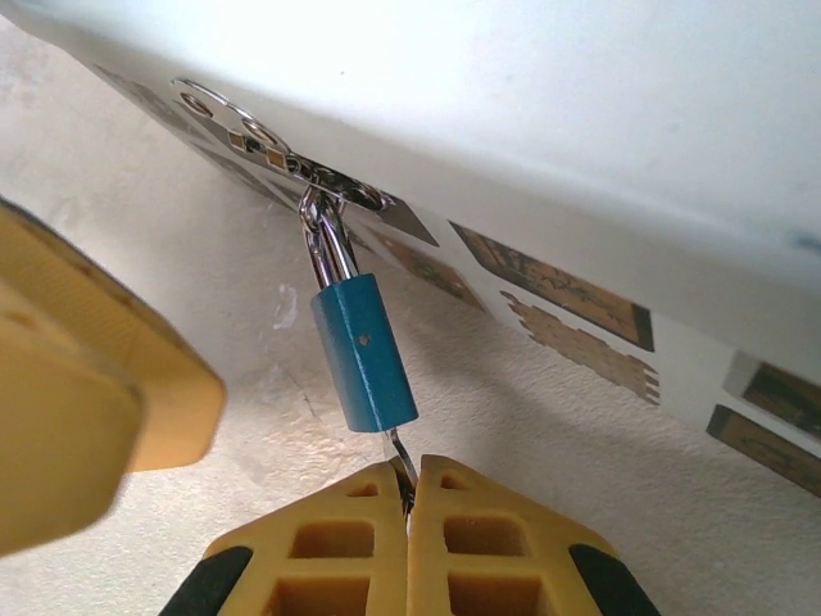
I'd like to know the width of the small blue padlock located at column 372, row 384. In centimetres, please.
1.3 cm.
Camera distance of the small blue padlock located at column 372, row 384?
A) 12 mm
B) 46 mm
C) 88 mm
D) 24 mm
C
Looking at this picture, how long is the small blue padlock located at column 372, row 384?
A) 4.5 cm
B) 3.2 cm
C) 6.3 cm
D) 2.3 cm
A
